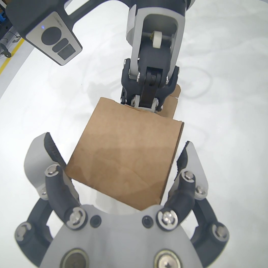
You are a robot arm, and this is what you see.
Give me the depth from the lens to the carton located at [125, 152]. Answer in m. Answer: 0.100 m
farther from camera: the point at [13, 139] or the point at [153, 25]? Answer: the point at [13, 139]
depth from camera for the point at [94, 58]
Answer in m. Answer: 0.248 m
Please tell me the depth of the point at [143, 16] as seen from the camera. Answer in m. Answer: 0.077 m
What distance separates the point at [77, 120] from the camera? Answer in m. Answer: 0.202 m
